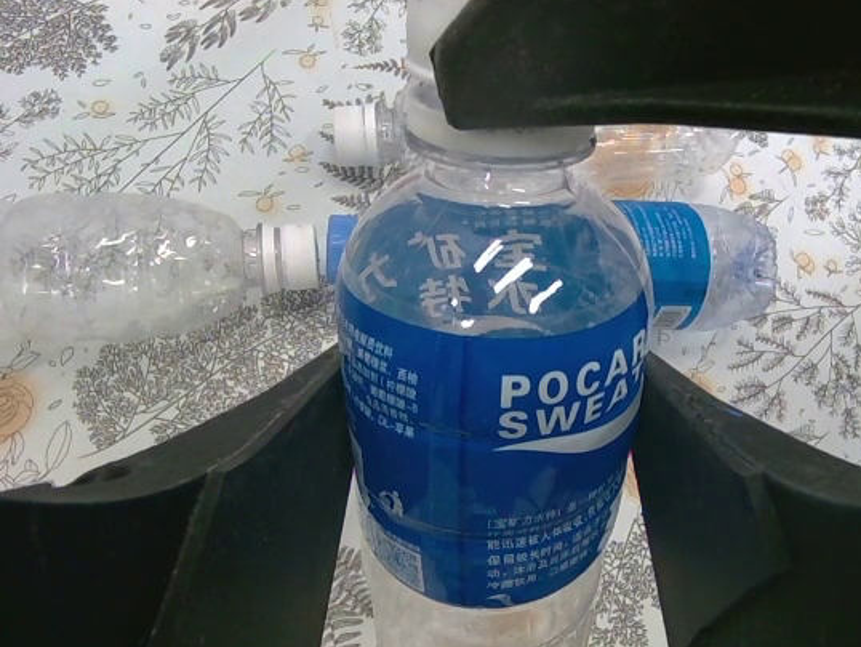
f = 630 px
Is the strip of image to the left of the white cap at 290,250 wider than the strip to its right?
No.
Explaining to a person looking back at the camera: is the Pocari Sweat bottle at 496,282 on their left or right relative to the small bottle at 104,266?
Left.
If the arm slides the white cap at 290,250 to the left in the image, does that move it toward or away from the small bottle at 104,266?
Toward.
